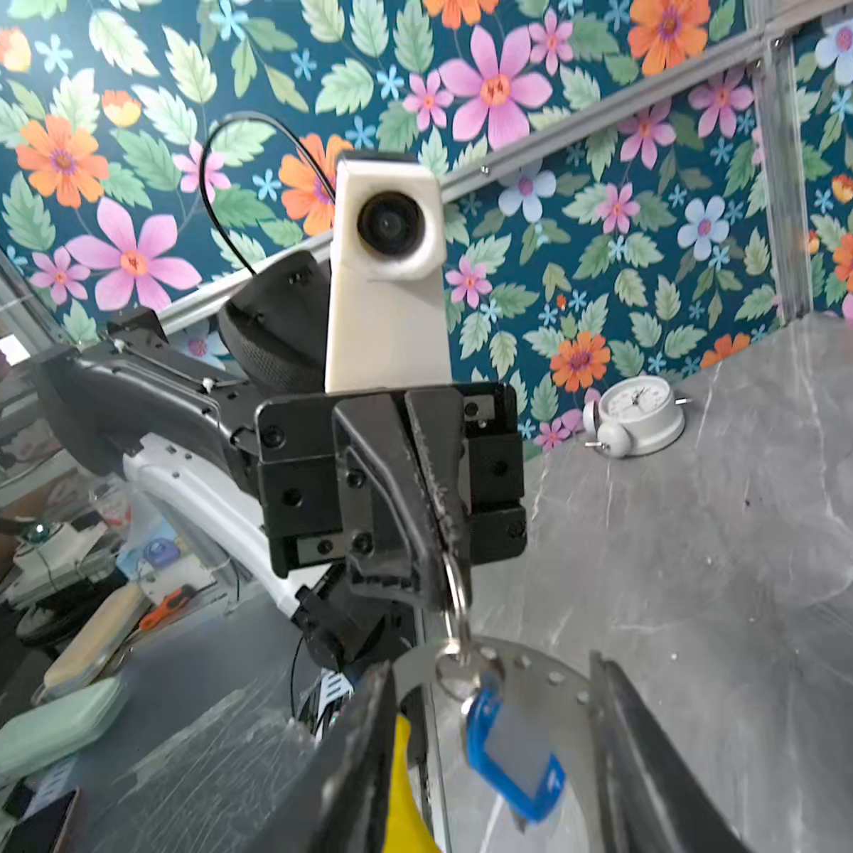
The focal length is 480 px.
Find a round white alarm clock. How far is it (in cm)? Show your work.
Location: (635, 419)
Edge pixels: (584, 424), (682, 409)
Span in the image = √((682 - 584)² + (424 - 409)²) = 99 px
Physical span ≈ 13.1 cm
Distance from the camera = focal length × physical span / span in the image = 480 × 13.1 / 99 = 63.5 cm
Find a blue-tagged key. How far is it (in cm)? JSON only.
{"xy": [502, 756], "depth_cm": 11.6}
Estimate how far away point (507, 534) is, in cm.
19.8
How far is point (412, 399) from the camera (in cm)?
16.9
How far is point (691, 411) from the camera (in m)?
0.687
